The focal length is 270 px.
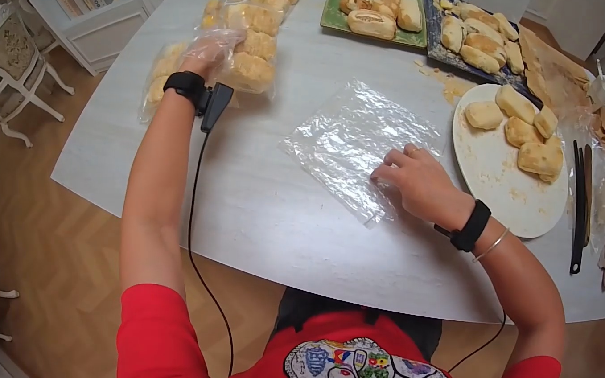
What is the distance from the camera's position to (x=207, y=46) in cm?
31.5

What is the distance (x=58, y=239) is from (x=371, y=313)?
1.93 metres

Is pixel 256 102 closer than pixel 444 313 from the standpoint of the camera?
No

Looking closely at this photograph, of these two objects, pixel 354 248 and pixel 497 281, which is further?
pixel 354 248

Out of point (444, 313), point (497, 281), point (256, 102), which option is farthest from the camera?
point (256, 102)

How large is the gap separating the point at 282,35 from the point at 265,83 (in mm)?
215

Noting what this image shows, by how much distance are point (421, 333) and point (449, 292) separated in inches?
9.10

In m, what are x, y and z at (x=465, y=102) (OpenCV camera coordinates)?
(0.307, -0.153, 0.424)

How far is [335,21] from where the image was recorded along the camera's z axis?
513 millimetres

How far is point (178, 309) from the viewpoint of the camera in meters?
0.20

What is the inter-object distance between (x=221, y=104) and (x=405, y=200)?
0.28m

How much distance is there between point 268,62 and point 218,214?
25.4cm

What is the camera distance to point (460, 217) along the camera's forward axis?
27.6 cm

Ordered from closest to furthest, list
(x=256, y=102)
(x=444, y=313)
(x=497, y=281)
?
(x=497, y=281) → (x=444, y=313) → (x=256, y=102)

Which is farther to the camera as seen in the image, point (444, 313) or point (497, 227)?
point (444, 313)

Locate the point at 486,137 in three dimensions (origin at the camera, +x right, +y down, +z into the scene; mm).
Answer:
(344, -87, 417)

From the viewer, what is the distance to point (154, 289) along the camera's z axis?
0.20m

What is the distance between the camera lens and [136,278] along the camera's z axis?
0.21 m

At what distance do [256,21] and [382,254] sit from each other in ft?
1.36

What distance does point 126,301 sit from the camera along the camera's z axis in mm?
195

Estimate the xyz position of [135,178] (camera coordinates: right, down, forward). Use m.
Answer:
(-0.180, -0.009, 0.255)

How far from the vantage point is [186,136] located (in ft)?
1.01

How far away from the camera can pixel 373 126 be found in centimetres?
44.1
